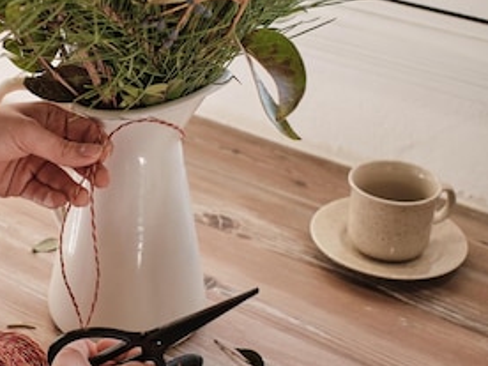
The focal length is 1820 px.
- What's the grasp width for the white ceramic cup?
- Roughly 0.3 feet.
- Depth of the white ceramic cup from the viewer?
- Roughly 5.6 feet.
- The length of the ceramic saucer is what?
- Roughly 0.5 feet.
